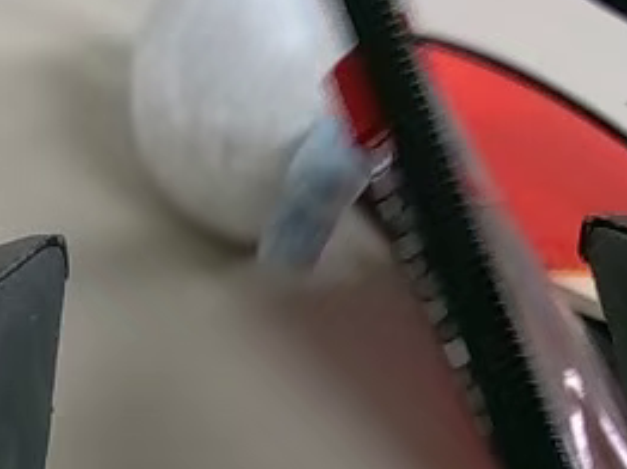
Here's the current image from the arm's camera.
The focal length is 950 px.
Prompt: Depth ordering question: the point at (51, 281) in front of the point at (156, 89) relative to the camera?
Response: Yep

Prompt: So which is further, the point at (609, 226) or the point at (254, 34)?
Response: The point at (254, 34)

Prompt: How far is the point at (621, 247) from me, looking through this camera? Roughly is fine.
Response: 0.10 meters

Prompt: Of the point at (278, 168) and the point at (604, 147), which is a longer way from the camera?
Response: The point at (604, 147)

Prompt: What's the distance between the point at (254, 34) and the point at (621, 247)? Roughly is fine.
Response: 0.11 meters

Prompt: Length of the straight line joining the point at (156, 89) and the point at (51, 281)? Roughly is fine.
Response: 0.11 meters

